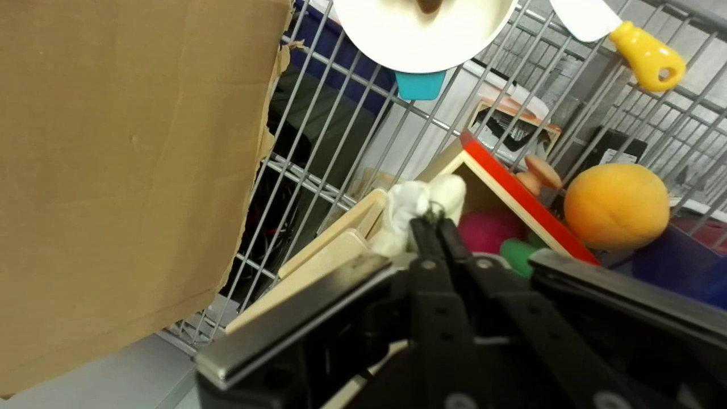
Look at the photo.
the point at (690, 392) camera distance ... 3.5 in
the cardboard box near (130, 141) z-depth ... 11.2 in
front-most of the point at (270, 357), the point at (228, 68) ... The point at (270, 357)
